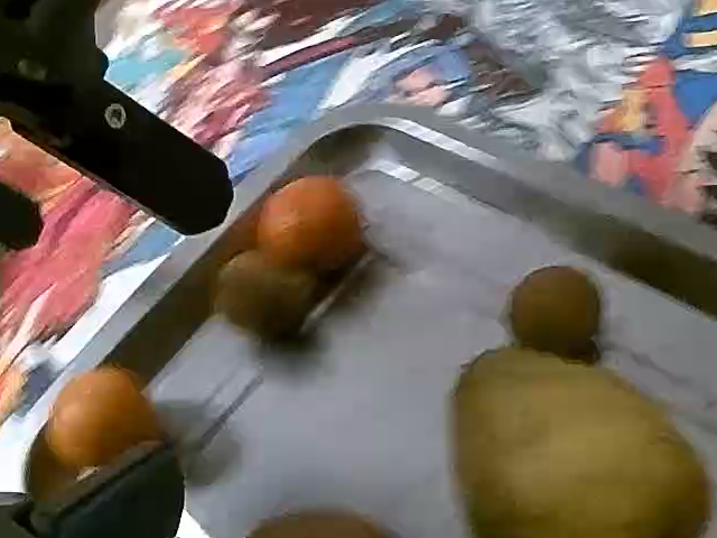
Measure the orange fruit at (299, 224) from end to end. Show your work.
Physical size ≈ 3.4 cm
Opposite edges: (258, 224), (361, 224)
Size in the image = 361 − 258 = 103 px
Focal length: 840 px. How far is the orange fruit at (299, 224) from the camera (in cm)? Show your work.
Distance from the camera = focal length × physical size ÷ size in the image = 840 × 3.4 ÷ 103 = 27.7 cm
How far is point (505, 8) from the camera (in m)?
0.341
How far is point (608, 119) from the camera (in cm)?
29.5
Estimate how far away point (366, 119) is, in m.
0.306
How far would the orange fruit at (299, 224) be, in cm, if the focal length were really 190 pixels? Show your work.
Distance from the camera = focal length × physical size ÷ size in the image = 190 × 3.4 ÷ 103 = 6.3 cm
